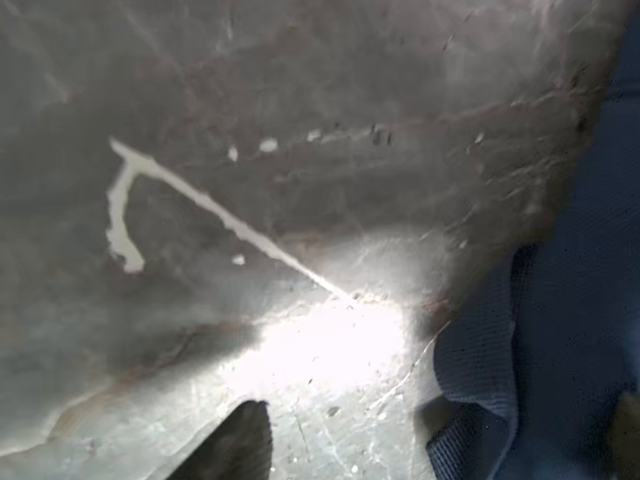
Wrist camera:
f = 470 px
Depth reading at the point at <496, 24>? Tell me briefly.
Its depth is about 4.1 in.
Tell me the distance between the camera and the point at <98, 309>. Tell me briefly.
Depth: 4.5 in.
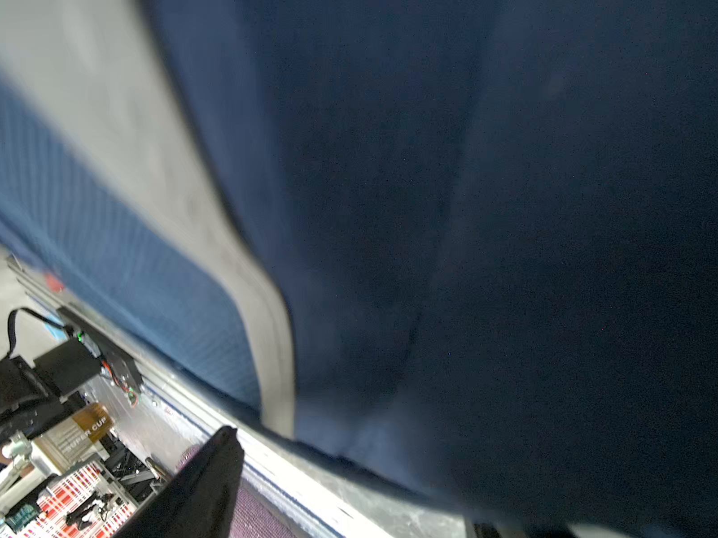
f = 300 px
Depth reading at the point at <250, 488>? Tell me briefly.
Its depth is about 14.1 in.
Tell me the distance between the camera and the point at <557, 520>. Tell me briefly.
Depth: 4.1 in.
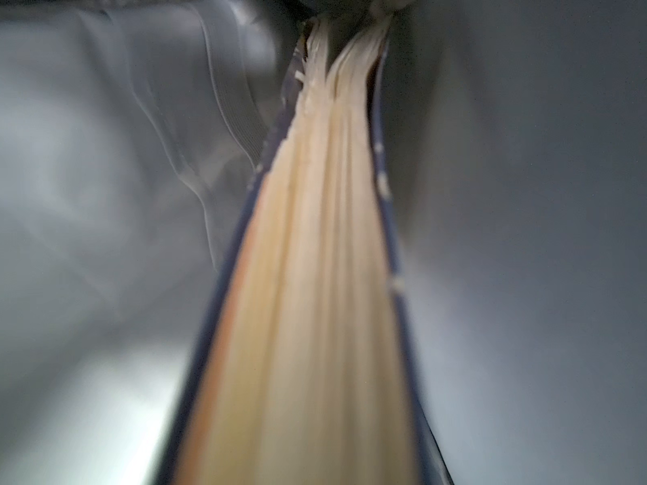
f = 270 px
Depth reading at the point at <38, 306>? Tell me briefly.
Its depth is about 5.1 in.
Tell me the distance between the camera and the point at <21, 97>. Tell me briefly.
Depth: 5.0 in.
